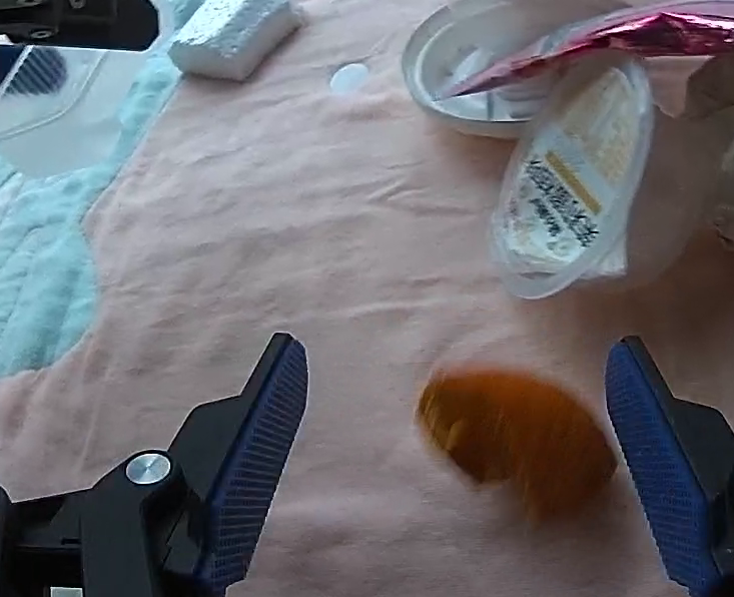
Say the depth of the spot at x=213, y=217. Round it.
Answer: Around 24 cm
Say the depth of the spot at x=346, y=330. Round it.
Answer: Around 19 cm
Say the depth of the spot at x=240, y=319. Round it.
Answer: Around 21 cm
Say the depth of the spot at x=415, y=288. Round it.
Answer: Around 19 cm
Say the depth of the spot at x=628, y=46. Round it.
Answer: Around 13 cm
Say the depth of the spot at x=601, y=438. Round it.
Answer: Around 14 cm
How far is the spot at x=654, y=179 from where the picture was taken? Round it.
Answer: Around 13 cm
